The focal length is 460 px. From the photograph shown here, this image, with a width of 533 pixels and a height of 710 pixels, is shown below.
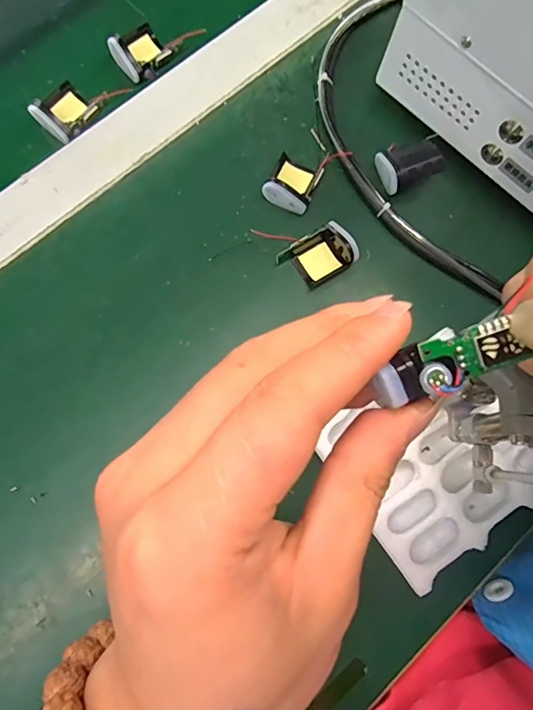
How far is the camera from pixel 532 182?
1.089 feet

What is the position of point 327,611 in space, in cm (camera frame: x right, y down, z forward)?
(1.5, 6.3, 11.2)

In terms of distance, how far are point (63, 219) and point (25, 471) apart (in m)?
0.186

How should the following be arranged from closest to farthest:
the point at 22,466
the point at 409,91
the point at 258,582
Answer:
the point at 258,582, the point at 22,466, the point at 409,91

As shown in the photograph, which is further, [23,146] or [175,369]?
[23,146]

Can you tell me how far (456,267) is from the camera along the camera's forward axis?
0.346 m

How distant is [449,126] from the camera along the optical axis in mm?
350

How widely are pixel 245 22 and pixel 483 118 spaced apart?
0.710ft

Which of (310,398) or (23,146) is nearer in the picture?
(310,398)

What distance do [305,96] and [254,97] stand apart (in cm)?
4.3

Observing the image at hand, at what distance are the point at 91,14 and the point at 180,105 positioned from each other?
0.417 feet

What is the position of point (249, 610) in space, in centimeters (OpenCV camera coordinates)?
(-0.4, 5.5, 9.8)

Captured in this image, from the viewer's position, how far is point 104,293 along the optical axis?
337mm

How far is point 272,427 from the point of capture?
10.0cm

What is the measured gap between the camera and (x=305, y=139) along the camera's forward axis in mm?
374

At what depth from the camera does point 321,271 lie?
13.70 inches

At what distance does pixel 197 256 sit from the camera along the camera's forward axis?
1.141 ft

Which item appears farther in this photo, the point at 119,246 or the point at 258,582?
the point at 119,246

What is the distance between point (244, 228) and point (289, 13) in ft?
0.666

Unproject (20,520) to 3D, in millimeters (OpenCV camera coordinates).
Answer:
(-164, 110, 303)

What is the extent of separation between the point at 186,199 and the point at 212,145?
52 mm

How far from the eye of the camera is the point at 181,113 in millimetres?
369

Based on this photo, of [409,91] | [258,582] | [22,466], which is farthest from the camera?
[409,91]
